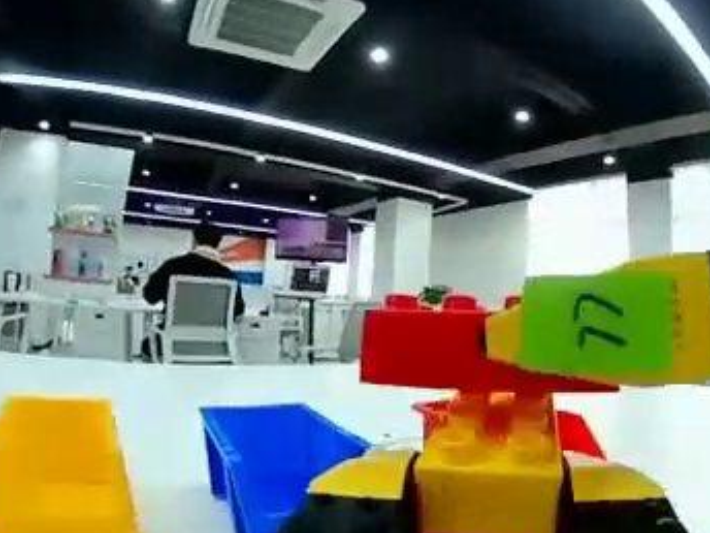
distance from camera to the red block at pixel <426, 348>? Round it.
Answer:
about 0.1 metres
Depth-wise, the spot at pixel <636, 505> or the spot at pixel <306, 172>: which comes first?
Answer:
the spot at pixel <636, 505>
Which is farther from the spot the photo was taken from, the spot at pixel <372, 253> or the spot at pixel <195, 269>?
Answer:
the spot at pixel <372, 253>
